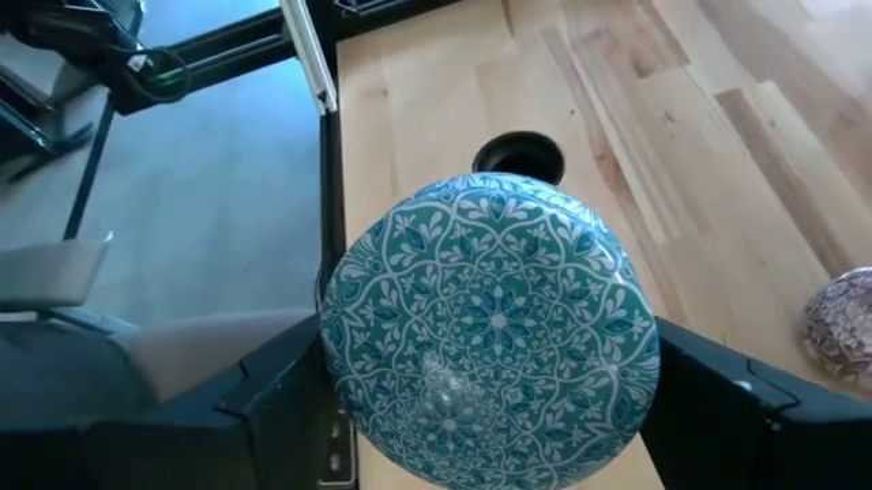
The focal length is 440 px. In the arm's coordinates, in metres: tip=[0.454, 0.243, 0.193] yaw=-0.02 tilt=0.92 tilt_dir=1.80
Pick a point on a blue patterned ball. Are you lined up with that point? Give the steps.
Blue patterned ball: pixel (493, 327)
Where the gripper would land if lowered straight down: (486, 319)
Gap right in the image: about 0.007 m
Gap up in the image: about -0.014 m
Image right, in the arm's axes = (cos(yaw), sin(yaw)) = (cos(-0.02), sin(-0.02)) = (1.000, -0.020)
Image up, in the arm's axes = (-sin(yaw), cos(yaw)) = (0.020, 1.000)
Move = gap right * image right + gap up * image up = 0.007 * (1.000, -0.020) + (-0.014) * (0.020, 1.000) = (0.007, -0.014) m
New position = tip + move = (0.454, 0.243) + (0.007, -0.014) = (0.461, 0.229) m
Distance to move = sqrt(0.007^2 + (-0.014)^2) = 0.016 m
Lined up (within 0.02 m)? 0.016 < 0.02, so yes
